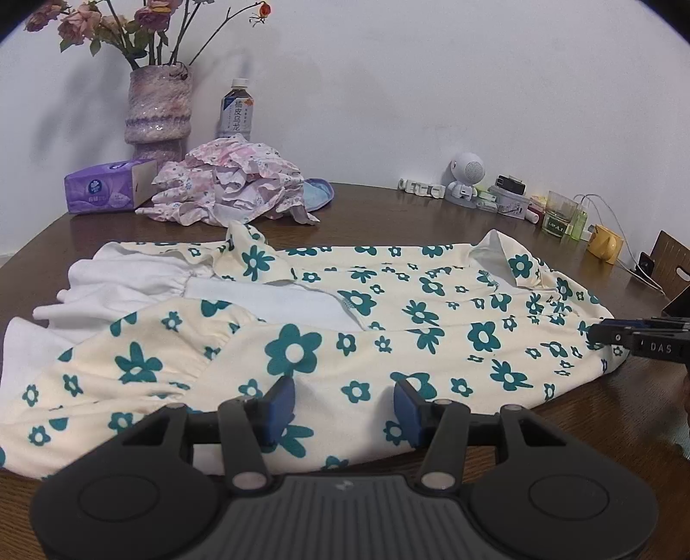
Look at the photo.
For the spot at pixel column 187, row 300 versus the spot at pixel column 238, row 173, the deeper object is the spot at pixel column 238, row 173.
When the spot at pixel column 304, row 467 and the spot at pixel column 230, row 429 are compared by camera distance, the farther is the spot at pixel column 304, row 467.
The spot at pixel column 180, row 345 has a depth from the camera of 15.6 cm.
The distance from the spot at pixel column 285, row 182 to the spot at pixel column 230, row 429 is 36.7 cm.
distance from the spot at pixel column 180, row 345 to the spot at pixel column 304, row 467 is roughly 9.1 cm
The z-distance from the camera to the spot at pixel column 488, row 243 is 35.2 cm.
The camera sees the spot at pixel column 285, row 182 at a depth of 38.5 cm.
